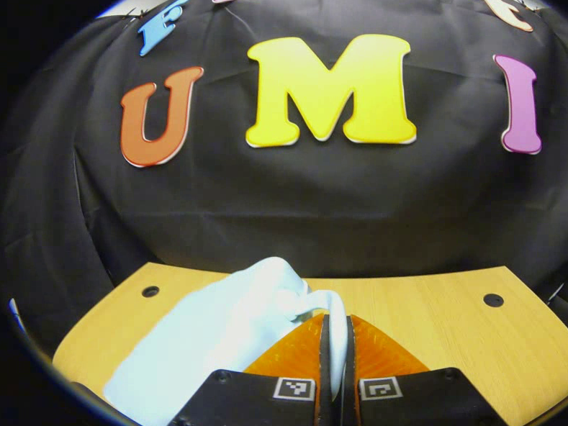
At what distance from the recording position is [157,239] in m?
0.60

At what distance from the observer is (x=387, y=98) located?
13.84 inches

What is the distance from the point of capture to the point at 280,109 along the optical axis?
16.20 inches

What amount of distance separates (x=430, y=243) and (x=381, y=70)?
1.423 feet

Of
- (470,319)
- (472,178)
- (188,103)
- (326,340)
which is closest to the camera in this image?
(326,340)

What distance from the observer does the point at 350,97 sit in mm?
371

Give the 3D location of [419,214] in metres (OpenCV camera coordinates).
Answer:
(0.274, 0.001, 0.407)

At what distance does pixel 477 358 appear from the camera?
190mm

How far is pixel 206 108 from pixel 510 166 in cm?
70.0

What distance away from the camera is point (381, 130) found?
1.234 ft

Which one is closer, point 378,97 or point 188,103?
point 378,97

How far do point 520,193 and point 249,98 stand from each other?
658mm

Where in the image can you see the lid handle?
[305,304]

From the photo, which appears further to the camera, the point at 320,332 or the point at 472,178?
the point at 472,178

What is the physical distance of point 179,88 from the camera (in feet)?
1.47

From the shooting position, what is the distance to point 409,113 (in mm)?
349

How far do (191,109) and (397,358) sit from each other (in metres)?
0.59

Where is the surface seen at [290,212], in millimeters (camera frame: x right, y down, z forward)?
(13, -1, 475)
